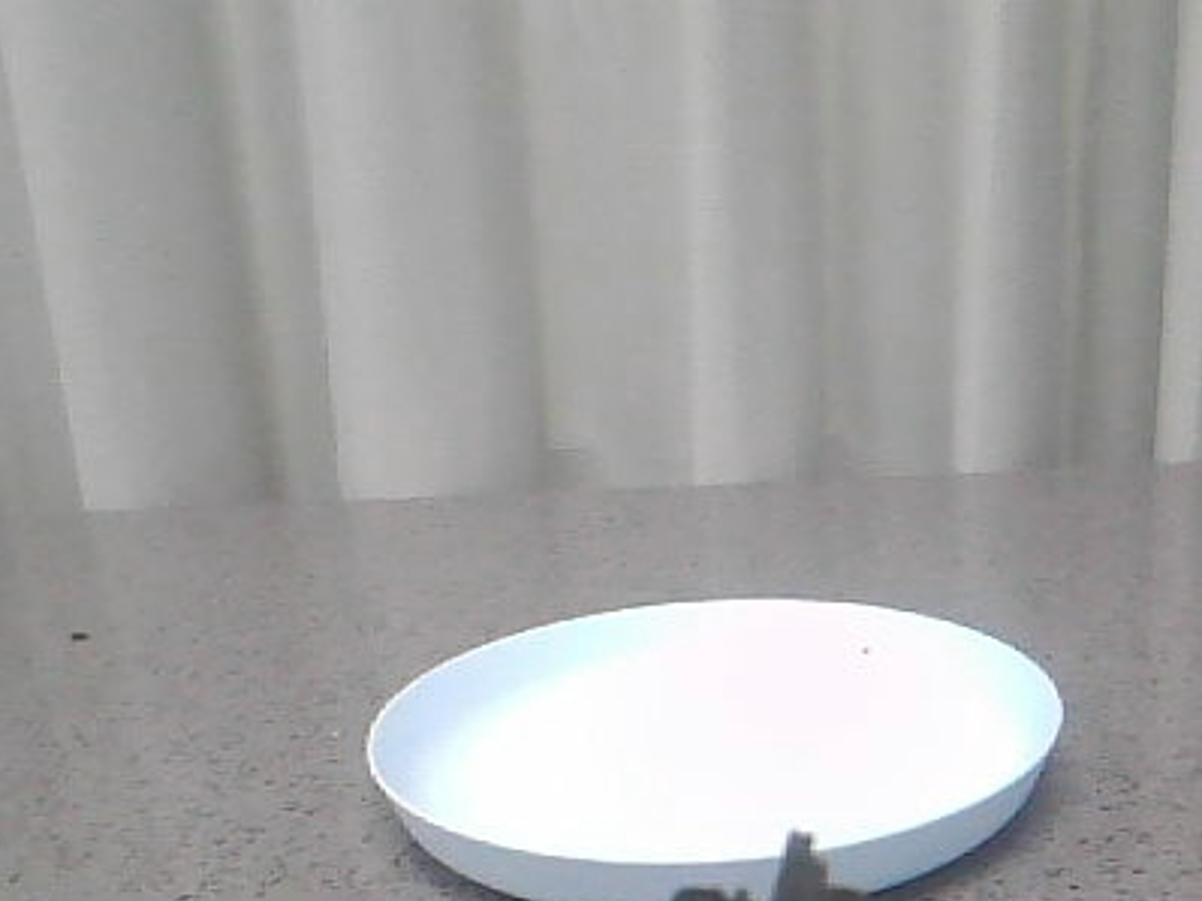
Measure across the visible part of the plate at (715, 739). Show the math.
True size ~ 17.4 cm
Edge pixels: (384, 792), (1064, 713)
Size in the image = sqrt((1064 - 384)**2 + (792 - 713)**2) = 685 px
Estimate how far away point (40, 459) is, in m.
0.75
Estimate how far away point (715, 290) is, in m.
0.72
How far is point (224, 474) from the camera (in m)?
0.75
